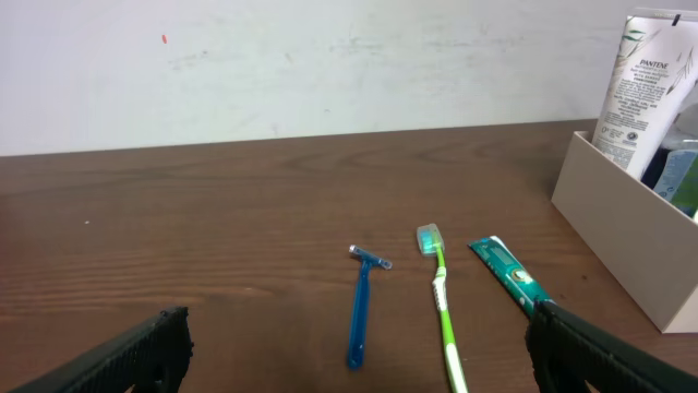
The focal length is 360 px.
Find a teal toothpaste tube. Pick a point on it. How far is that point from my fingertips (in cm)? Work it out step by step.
Where the fingertips would meet: at (347, 323), depth ≈ 9.5 cm
Teal toothpaste tube: at (525, 289), depth ≈ 29.7 cm
Ahead = object depth − fingertip depth = 29.7 − 9.5 = 20.2 cm
Right of the fingertips ≈ 14.7 cm
Down from the fingertips ≈ 4.4 cm
Total distance = √(ahead² + right² + down²) = √(20.2² + 14.7² + 4.4²) = 25.4 cm
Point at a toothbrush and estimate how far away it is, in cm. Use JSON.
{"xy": [430, 240], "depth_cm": 35.8}
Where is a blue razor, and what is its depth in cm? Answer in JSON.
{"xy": [372, 261], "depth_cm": 34.8}
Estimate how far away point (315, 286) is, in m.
0.329
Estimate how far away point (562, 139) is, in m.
0.584
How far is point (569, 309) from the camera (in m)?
0.299
